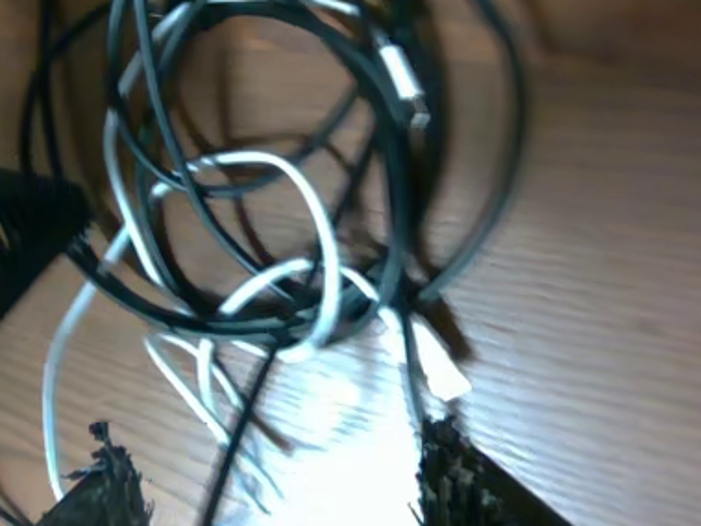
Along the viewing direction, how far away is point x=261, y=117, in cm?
Estimated at 20.4 centimeters.
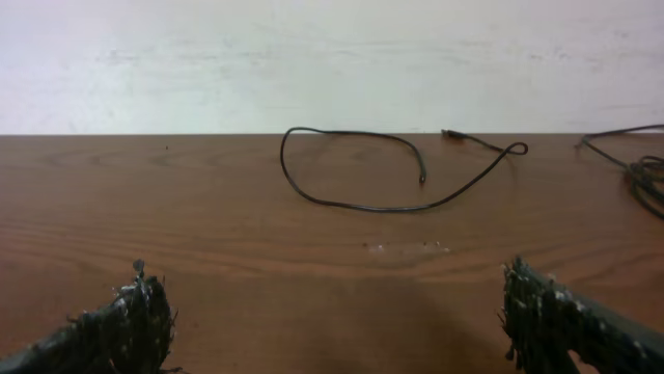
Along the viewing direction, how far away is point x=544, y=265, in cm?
Estimated at 32.3 centimeters.
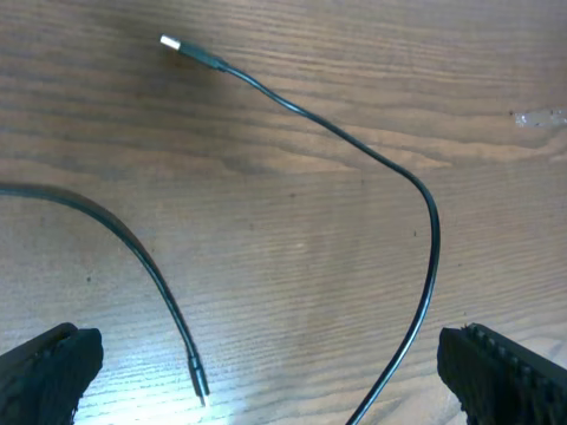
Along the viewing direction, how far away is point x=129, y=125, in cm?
Estimated at 23.8 centimeters.
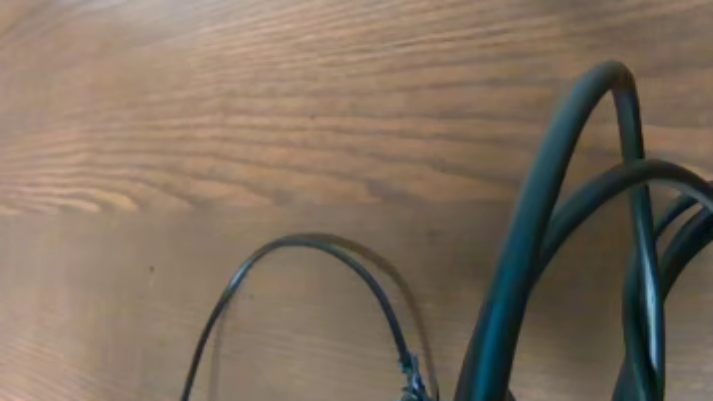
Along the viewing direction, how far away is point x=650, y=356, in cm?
Estimated at 13.6 centimeters.
